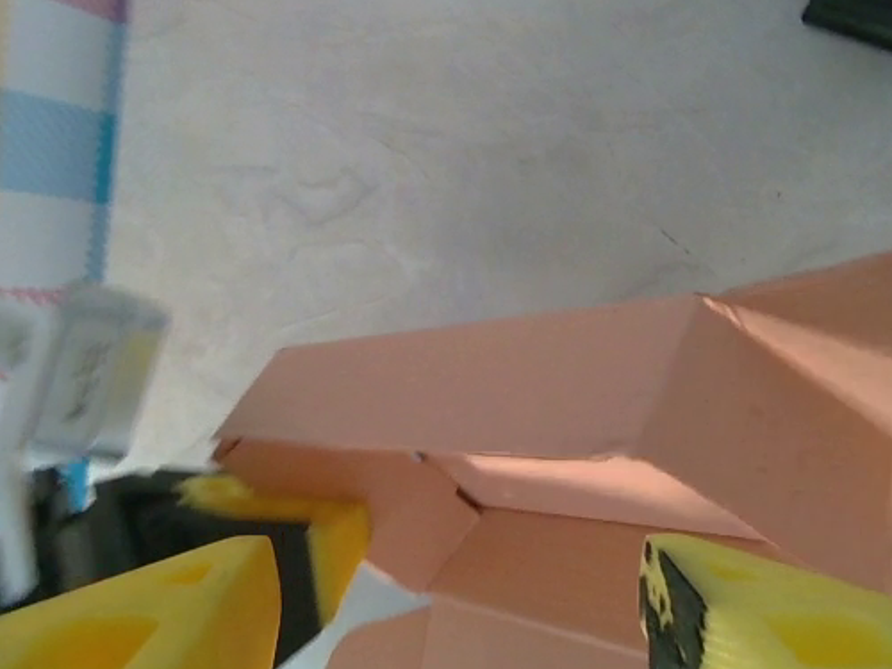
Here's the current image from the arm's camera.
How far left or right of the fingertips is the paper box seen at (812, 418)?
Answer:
7.0 cm to the right, more or less.
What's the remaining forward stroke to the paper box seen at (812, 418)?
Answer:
That'd be 4.5 cm.
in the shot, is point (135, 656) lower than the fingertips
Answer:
Yes.
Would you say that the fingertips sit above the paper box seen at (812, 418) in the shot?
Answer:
No.
